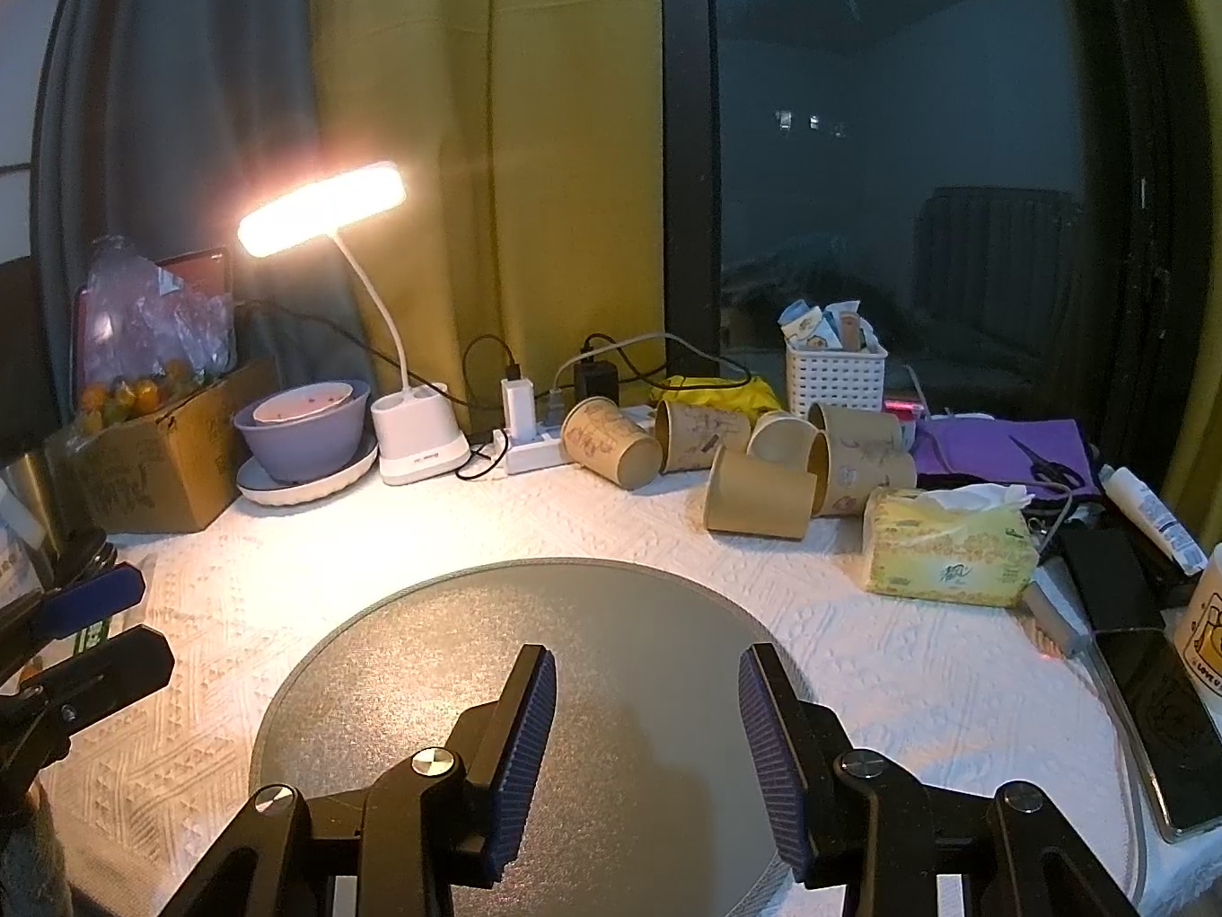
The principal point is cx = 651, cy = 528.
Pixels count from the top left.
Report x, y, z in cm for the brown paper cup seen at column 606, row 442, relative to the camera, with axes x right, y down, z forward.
(-3.7, -6.6, 50.1)
